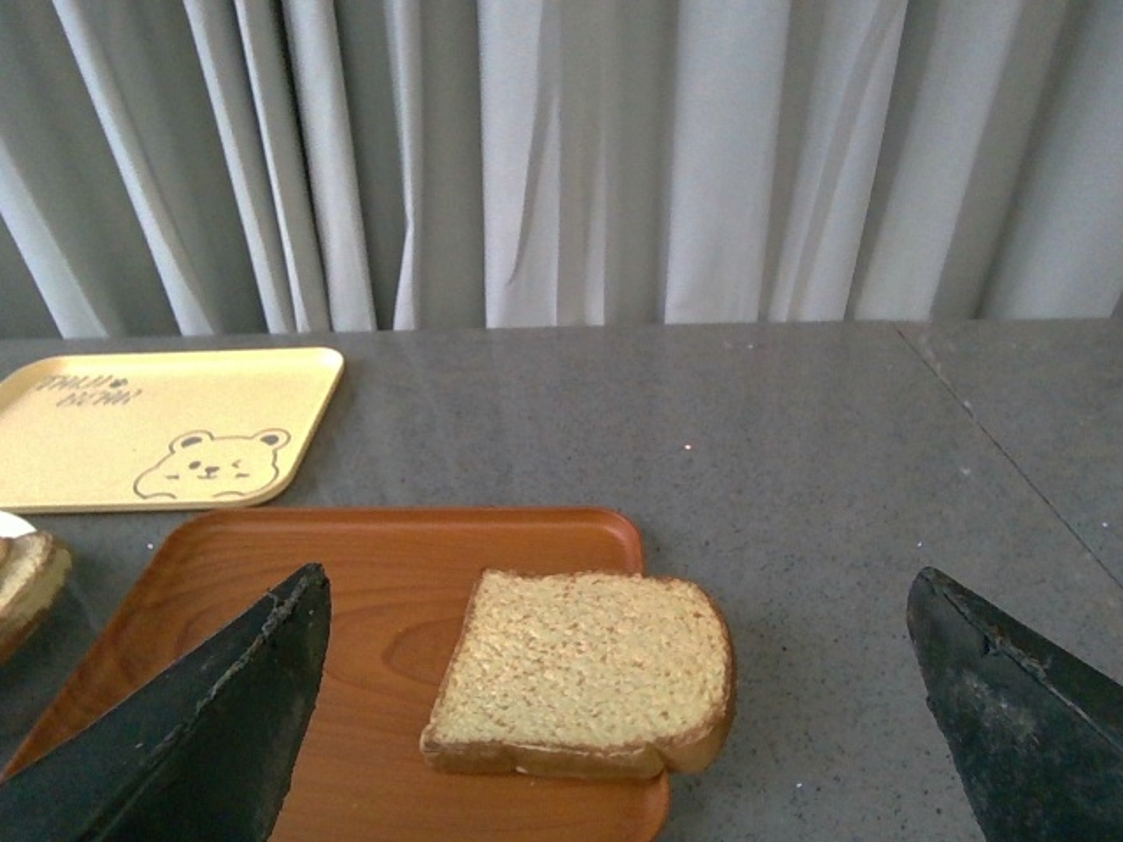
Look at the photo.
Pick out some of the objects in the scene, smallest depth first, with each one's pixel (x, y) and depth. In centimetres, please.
- bread slice: [593, 674]; 34.0 cm
- bread slice: [34, 567]; 35.9 cm
- brown tray: [402, 581]; 42.6 cm
- white plate: [11, 525]; 43.6 cm
- white curtain: [179, 167]; 64.5 cm

